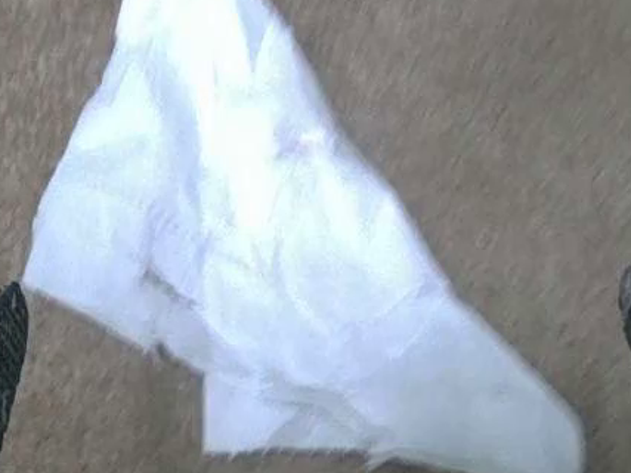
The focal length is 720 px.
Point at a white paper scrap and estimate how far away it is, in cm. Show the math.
Position in the image: (263, 257)
Opposite edges: (135, 345), (373, 170)
Size in pixels = √((373 - 135)² + (345 - 170)²) = 295 px
Actual size ≈ 6.9 cm
Distance = focal length × actual size / size in pixels = 720 × 6.9 / 295 = 16.8 cm
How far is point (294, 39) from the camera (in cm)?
21.1
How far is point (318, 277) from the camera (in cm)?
17.8
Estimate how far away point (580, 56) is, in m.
0.217
